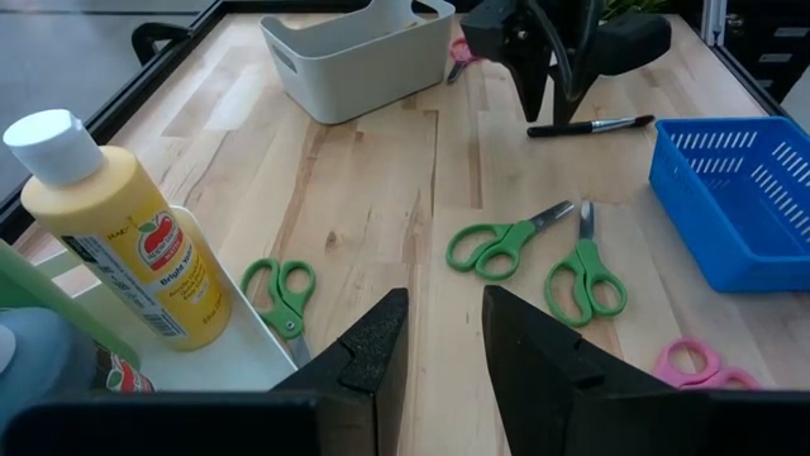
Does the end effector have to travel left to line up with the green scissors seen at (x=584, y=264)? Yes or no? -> no
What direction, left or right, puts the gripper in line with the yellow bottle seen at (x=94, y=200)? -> left
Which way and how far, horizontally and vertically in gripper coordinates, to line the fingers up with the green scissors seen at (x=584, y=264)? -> right by 0.123 m; down by 0.074 m
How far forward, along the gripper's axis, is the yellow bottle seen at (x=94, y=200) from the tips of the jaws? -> 0.077 m
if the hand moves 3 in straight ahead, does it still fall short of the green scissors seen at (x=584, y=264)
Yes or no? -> yes
